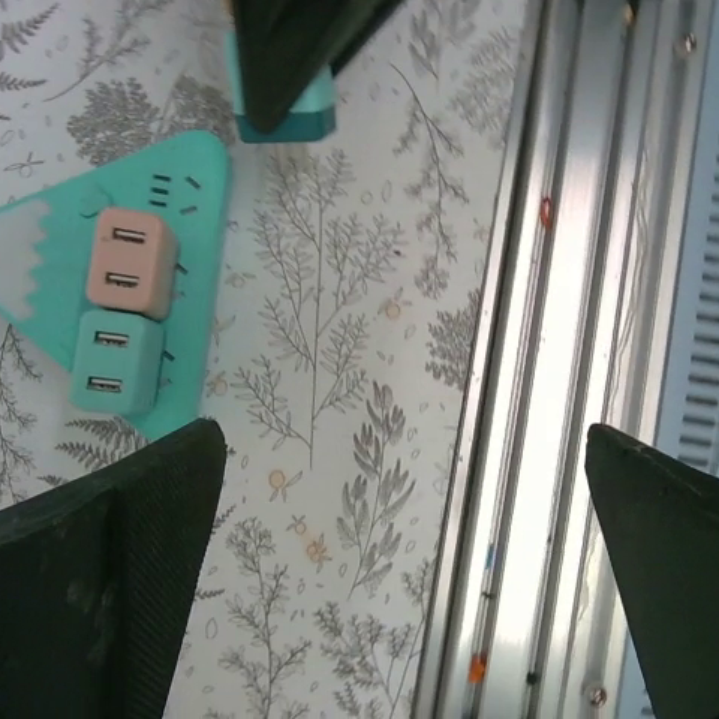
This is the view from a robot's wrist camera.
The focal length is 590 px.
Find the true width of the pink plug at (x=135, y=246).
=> Just about 3.3cm.
